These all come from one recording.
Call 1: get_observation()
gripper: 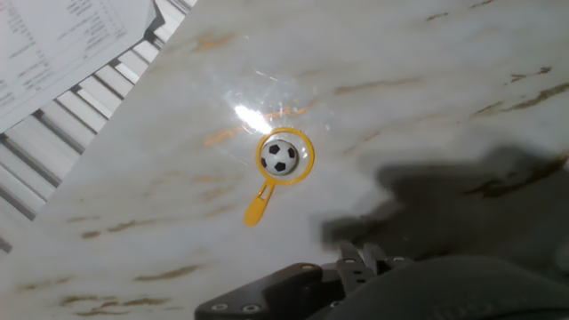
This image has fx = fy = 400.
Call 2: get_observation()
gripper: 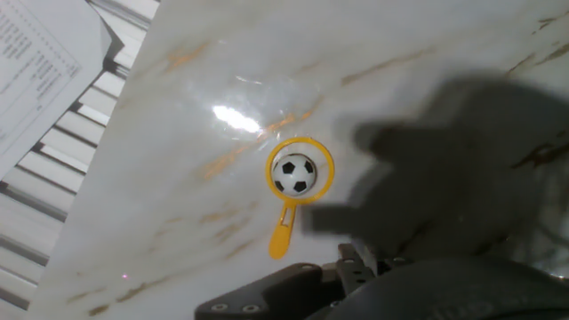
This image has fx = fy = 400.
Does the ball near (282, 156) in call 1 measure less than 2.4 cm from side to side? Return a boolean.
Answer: False
